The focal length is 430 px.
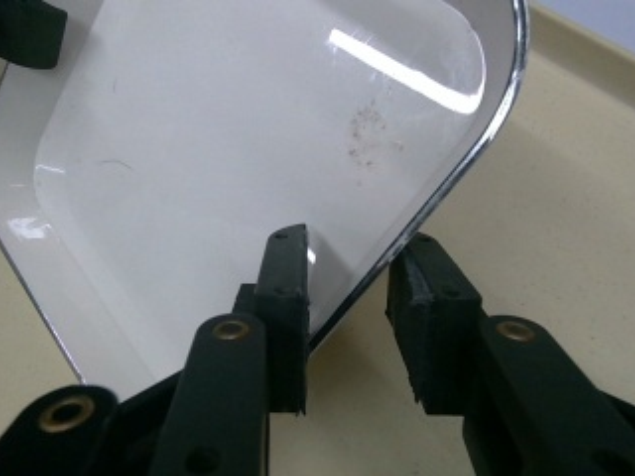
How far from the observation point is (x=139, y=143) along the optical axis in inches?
6.02

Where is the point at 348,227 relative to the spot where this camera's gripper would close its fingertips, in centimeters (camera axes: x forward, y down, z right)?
(-1.5, -0.9, -0.1)

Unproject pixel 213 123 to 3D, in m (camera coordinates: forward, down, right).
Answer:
(0.133, -0.035, -0.032)

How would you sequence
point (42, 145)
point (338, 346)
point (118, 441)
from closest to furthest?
point (118, 441)
point (338, 346)
point (42, 145)

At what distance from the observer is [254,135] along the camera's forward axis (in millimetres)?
121

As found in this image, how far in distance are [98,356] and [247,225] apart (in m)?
0.06

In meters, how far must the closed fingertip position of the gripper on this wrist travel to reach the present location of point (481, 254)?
0.05

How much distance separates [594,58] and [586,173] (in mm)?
43

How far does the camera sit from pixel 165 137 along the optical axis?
0.480ft

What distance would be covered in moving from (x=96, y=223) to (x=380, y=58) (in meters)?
0.12

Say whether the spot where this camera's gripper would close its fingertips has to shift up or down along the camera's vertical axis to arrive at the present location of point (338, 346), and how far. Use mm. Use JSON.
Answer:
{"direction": "down", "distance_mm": 27}

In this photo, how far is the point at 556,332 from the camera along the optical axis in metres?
0.13

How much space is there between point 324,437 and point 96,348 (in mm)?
75

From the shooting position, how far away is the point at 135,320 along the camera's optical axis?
0.450ft

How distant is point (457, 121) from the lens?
9.5cm

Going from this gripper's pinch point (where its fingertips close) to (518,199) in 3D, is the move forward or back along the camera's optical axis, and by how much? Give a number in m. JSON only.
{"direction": "forward", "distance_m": 0.031}

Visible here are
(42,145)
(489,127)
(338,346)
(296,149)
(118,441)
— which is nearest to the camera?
(118,441)

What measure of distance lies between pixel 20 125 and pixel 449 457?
0.20m

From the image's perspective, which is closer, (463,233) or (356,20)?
(356,20)

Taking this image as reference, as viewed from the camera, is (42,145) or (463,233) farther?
(42,145)

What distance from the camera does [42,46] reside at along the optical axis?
148mm

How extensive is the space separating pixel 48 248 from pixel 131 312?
0.168 ft

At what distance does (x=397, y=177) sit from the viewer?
0.10m

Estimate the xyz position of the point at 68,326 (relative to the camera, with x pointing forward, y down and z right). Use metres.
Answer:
(0.138, 0.028, -0.080)

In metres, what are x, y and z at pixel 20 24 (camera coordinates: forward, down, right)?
(0.142, -0.072, -0.100)

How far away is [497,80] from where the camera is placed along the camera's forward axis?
92 millimetres

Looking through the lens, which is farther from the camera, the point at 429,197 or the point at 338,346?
the point at 338,346
